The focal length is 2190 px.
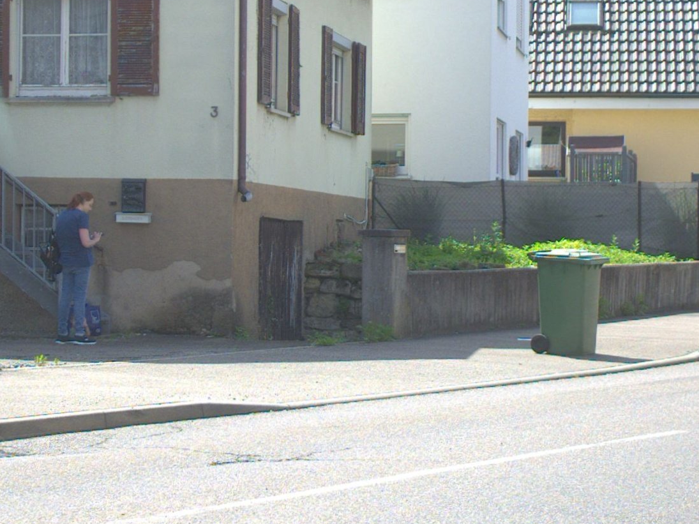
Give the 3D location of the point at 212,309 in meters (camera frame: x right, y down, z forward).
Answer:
(-1.53, 0.53, 24.41)

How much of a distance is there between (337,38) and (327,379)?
10.7 meters

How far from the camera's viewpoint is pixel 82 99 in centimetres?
2471

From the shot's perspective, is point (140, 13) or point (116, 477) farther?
point (140, 13)

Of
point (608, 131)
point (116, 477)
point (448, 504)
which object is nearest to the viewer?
point (448, 504)

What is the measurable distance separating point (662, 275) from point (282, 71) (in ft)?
22.9

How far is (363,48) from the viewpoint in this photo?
31.0 meters

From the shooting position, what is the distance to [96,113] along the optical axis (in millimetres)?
24648

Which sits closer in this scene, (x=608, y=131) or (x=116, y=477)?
(x=116, y=477)

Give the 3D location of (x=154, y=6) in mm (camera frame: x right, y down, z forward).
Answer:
(-2192, -2857, 24484)

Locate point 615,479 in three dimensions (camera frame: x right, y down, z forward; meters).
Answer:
(1.44, 1.17, 11.95)

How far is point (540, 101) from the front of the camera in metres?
41.0

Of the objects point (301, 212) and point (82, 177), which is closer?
point (82, 177)

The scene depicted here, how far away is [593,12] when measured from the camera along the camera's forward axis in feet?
162

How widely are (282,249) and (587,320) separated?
15.4 ft

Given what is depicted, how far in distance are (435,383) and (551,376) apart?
4.81 ft

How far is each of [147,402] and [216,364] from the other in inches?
164

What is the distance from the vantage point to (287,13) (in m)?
25.8

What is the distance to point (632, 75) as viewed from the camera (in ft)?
157

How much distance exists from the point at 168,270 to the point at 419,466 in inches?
483

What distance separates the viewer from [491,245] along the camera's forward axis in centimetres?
3000

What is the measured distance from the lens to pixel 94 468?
1252cm

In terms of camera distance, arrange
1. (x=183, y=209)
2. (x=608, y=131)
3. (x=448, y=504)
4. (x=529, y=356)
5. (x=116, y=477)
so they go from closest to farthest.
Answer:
(x=448, y=504)
(x=116, y=477)
(x=529, y=356)
(x=183, y=209)
(x=608, y=131)
